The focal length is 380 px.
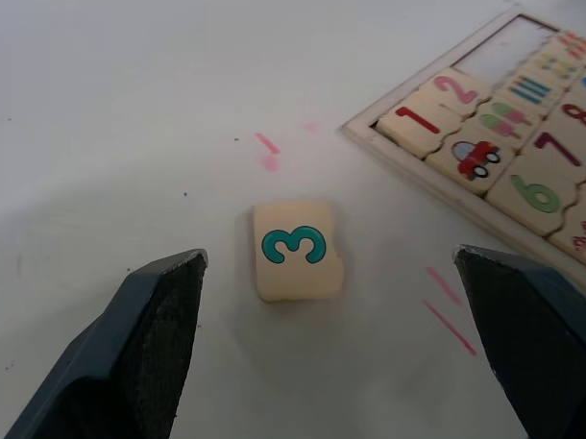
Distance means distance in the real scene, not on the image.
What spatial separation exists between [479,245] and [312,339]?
75 millimetres

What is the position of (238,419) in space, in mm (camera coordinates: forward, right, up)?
(99, -14, -52)

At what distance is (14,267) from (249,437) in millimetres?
88

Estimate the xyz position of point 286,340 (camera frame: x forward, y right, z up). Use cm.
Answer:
(11.3, -0.2, -3.6)

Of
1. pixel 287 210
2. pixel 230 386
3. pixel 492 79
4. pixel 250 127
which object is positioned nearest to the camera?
pixel 230 386

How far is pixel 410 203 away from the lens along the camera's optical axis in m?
0.150

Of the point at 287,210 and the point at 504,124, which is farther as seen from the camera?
the point at 504,124

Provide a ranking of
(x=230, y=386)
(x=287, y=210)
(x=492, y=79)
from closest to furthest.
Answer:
1. (x=230, y=386)
2. (x=287, y=210)
3. (x=492, y=79)

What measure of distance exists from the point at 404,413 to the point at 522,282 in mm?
54

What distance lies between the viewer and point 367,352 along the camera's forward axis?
0.373 feet

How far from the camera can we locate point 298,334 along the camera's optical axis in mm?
114

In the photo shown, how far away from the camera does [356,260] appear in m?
0.132

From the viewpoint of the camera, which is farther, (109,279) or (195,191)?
(195,191)

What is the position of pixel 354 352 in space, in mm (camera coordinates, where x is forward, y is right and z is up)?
(113, 18, -40)

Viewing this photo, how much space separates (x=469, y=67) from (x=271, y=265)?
0.168 m

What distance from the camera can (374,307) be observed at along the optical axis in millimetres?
122

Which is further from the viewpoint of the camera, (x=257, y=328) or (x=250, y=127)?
(x=250, y=127)

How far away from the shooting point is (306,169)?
155 mm

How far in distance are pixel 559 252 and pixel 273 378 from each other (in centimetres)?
11.4

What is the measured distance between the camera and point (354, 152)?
0.164m

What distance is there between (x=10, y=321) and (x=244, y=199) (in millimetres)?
80

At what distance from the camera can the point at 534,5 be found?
0.912 feet

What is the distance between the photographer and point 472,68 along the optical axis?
0.684 ft
